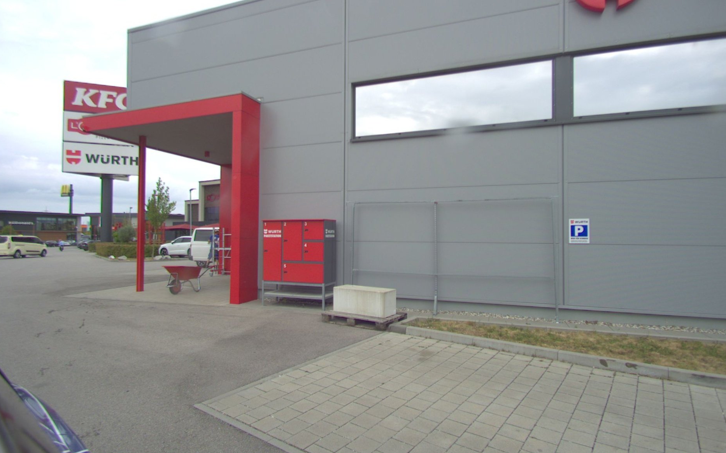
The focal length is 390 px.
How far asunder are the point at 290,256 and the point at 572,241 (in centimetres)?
499

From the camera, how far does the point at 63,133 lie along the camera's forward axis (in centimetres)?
4427

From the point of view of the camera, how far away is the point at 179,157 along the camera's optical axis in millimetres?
12523

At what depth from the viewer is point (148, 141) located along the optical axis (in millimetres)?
10746

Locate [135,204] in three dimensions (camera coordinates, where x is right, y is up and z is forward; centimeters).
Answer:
(-600, 57, 1014)

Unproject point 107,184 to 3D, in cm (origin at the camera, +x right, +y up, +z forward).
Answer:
(-3134, 501, 4713)

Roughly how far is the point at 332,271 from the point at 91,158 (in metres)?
49.9

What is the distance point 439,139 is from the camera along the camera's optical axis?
23.7 ft

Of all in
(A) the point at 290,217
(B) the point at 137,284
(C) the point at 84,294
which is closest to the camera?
(A) the point at 290,217

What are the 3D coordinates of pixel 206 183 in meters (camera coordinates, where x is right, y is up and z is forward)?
(-22.18, 5.86, 54.72)

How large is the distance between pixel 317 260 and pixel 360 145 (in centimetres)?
238

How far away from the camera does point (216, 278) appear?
1346cm

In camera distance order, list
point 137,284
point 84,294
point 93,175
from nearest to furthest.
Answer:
point 84,294, point 137,284, point 93,175

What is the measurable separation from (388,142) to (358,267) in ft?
8.02

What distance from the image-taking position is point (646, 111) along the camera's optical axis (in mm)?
6280

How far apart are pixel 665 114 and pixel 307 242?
6209mm

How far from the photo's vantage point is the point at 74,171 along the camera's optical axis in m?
44.8

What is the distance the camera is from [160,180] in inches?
1133

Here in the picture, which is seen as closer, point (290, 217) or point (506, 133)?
point (506, 133)

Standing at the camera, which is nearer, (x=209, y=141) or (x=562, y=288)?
(x=562, y=288)

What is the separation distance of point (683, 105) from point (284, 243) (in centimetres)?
696

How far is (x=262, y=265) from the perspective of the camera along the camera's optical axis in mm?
8496

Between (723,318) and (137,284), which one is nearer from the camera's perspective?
(723,318)
